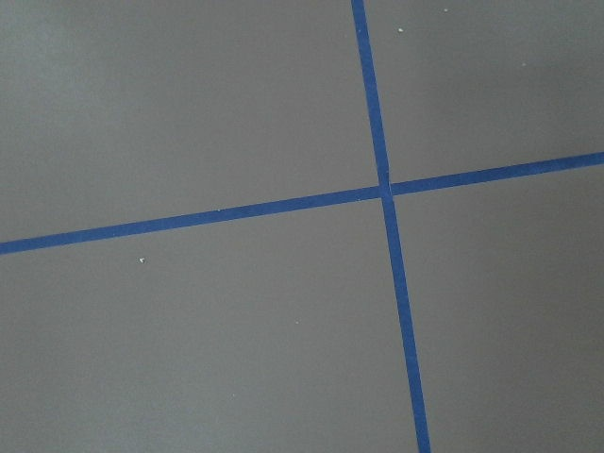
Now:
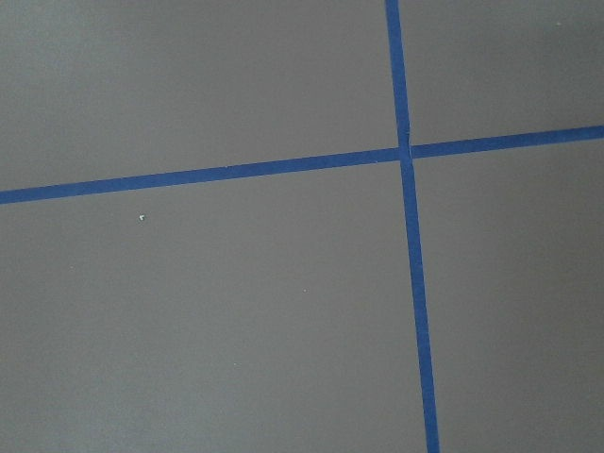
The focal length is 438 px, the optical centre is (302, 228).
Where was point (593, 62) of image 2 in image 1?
[559, 98]
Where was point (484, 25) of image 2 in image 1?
[454, 68]
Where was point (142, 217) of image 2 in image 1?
[142, 260]
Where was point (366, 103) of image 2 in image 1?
[347, 146]
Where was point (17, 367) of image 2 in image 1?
[29, 406]
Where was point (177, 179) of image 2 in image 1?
[174, 224]
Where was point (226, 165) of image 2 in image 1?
[219, 209]
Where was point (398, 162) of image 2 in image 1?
[379, 199]
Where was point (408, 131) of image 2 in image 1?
[387, 171]
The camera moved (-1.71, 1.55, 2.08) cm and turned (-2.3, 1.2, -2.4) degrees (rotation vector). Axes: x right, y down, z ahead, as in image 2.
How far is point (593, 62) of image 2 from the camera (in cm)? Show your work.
Match in image 1: (559, 98)
Lens distortion: small
Corrected for the turn = (559, 98) rotated by (2.3, -1.2, 2.4) degrees = (555, 91)
Parallax in x = 555 - 593 = -38 px
Pixels from centre = 555 - 302 = 253 px
Depth = (focal length × move right - pixels from centre × move ahead) / parallax = (438 × (-1.71) - 253 × 2.08) / (-38) = (-748.98 - 526.24) / (-38) = -1275.22 / (-38) = 33.6 cm
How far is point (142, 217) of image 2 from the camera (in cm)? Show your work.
Match in image 1: (142, 260)
Lens distortion: small
Corrected for the turn = (142, 260) rotated by (2.3, -1.2, 2.4) degrees = (131, 236)
Parallax in y = 236 - 217 = 19 px
Pixels from centre = 236 - 228 = 8 px
Depth = (focal length × move down - pixels from centre × move ahead) / parallax = (438 × 1.55 - 8 × 2.08) / 19 = (678.9 - 16.64) / 19 = 662.26 / 19 = 34.9 cm
